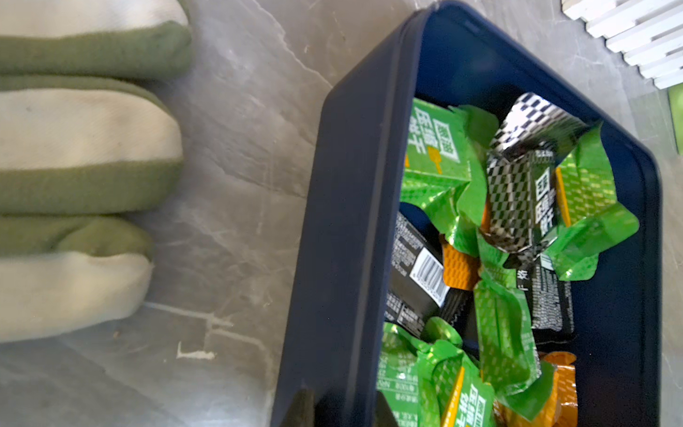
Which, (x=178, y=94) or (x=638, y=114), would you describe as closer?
(x=178, y=94)

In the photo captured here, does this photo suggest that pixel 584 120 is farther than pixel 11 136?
Yes

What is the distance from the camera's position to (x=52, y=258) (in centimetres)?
8.4

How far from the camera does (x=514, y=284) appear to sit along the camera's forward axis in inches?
6.15

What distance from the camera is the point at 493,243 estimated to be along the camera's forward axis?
15.2cm

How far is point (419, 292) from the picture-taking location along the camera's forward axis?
0.471 ft

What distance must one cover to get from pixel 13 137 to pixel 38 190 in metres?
0.015

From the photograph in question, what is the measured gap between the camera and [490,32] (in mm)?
117

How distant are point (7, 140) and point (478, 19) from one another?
14.8 centimetres

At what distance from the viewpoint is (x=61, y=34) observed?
9.1 centimetres

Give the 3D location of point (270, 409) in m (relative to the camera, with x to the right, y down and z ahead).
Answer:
(-0.028, 0.074, 0.121)

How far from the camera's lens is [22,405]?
8.6cm

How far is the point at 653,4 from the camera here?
0.835 ft

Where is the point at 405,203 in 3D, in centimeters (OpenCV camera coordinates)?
(2.9, -0.4, 14.6)

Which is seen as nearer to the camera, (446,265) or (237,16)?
(237,16)

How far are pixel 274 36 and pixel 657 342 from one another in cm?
24.0

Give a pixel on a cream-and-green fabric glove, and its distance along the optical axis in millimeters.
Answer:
(27, 128), 86 millimeters

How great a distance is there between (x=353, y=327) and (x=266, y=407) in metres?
0.066
